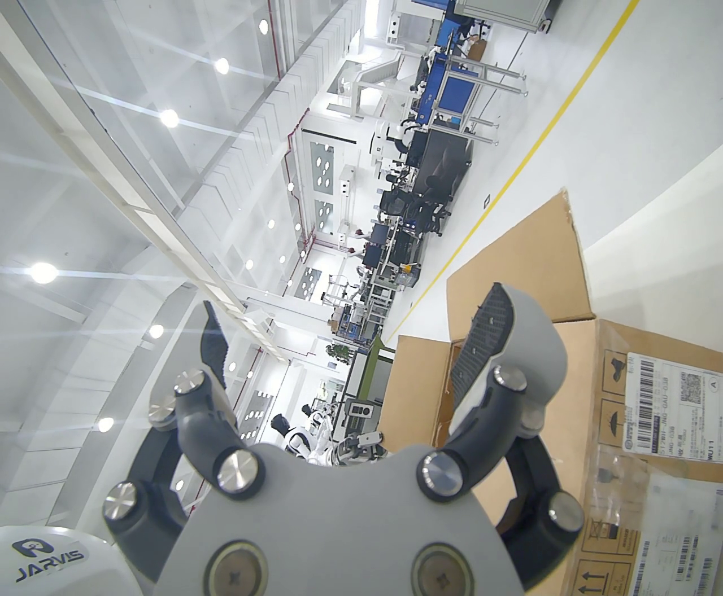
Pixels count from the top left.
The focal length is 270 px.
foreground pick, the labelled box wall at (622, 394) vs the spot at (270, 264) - the labelled box wall at (622, 394)
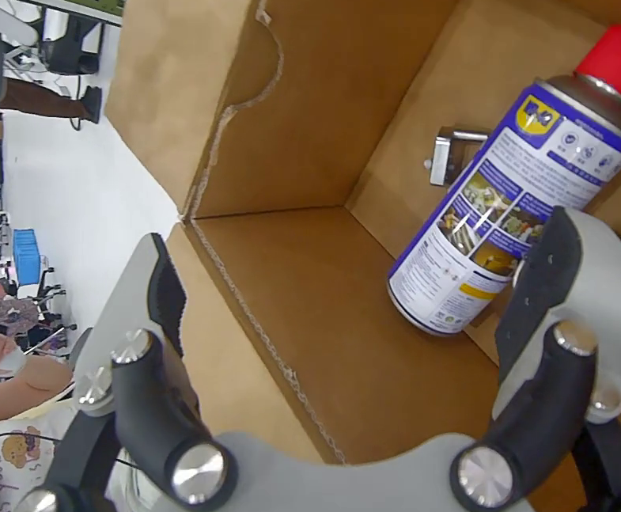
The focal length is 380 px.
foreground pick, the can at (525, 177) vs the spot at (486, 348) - the can at (525, 177)
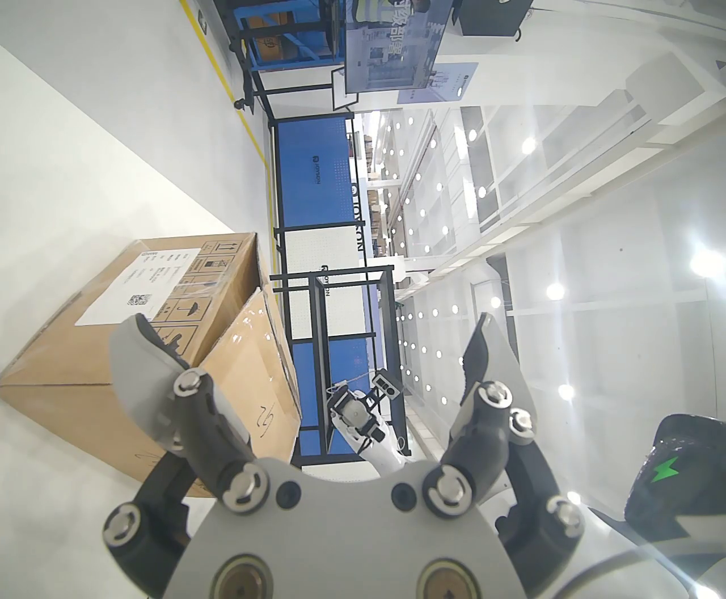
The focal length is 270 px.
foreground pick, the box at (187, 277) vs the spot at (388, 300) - the box at (187, 277)
